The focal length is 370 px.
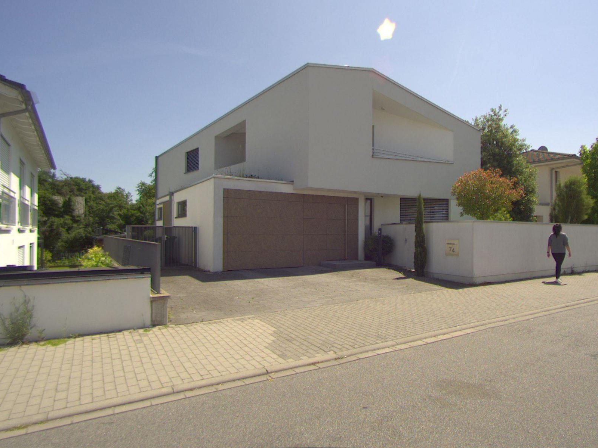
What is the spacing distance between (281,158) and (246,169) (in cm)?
241

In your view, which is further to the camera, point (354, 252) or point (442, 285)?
point (354, 252)

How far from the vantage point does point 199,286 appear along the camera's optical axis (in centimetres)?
900

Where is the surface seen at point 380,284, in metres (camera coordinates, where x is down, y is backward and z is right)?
(1.52, -9.44, 2.12)

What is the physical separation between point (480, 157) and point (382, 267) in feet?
30.8

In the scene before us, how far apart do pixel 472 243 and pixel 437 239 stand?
112 cm

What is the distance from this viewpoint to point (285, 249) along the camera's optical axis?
12.8 m

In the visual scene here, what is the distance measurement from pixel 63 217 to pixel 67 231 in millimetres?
1976

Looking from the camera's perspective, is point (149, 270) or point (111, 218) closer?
point (149, 270)

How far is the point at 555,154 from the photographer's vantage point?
74.5 feet

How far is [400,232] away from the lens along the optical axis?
13.4 meters

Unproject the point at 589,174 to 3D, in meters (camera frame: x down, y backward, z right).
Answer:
(-2.10, -15.75, 12.97)

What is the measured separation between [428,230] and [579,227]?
23.1 feet

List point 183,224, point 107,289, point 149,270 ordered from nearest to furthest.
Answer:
point 107,289 < point 149,270 < point 183,224

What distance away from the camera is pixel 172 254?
12642mm

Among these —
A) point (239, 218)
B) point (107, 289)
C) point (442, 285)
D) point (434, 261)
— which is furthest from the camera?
point (239, 218)

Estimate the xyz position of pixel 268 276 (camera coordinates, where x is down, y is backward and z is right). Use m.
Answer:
(1.45, -10.59, -0.87)

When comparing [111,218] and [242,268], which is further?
[111,218]

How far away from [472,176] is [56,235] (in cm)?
3846

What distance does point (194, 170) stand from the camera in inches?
754

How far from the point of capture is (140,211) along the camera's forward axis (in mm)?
36442

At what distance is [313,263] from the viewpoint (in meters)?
13.1

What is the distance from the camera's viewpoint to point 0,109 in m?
8.23
